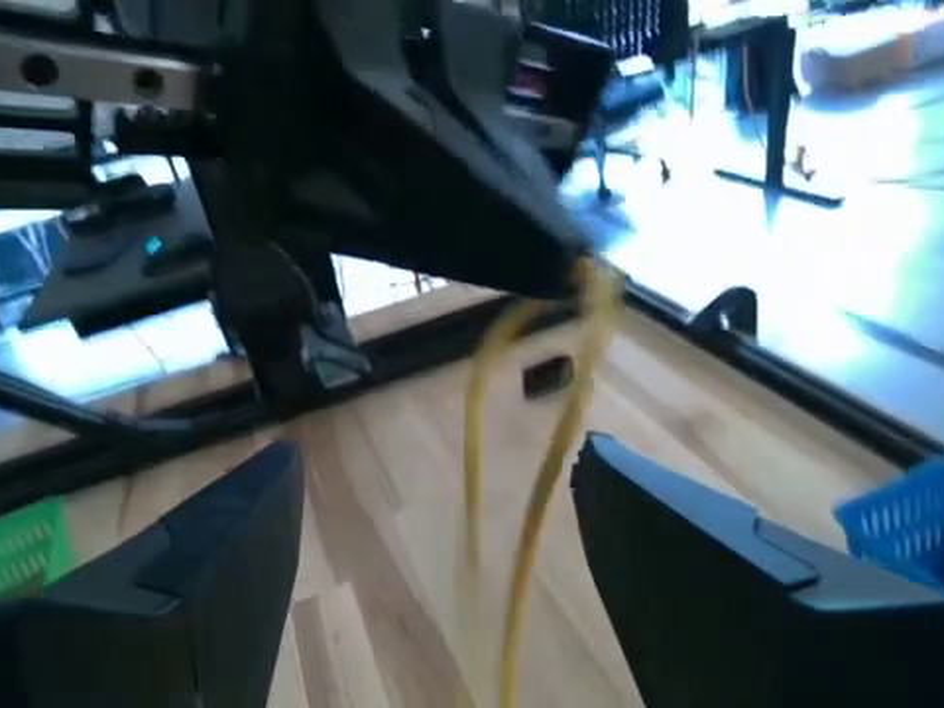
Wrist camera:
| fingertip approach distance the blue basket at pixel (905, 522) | 20cm. |
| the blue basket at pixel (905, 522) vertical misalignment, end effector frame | 15cm down. |
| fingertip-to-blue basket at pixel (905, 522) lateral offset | 27cm right. |
